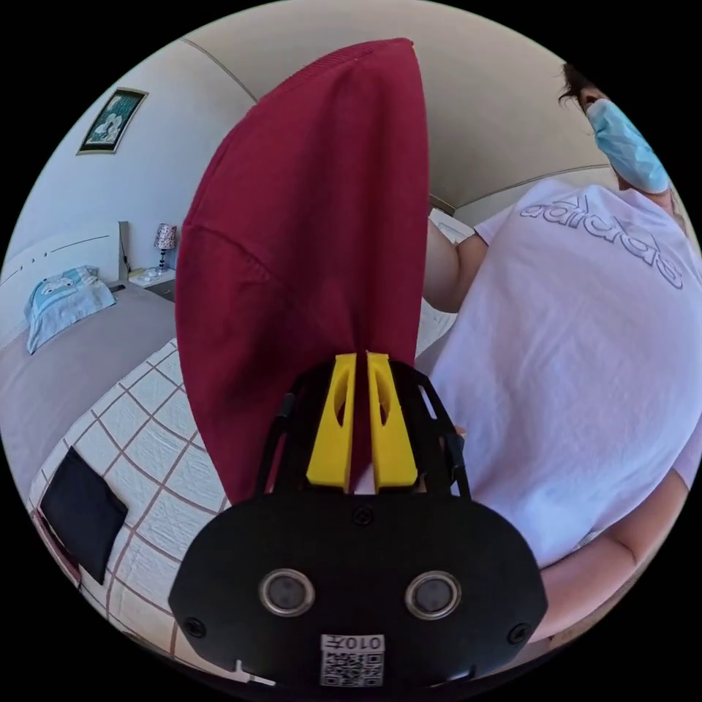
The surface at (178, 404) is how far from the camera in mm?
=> 743
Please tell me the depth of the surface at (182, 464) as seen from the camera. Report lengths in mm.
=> 543
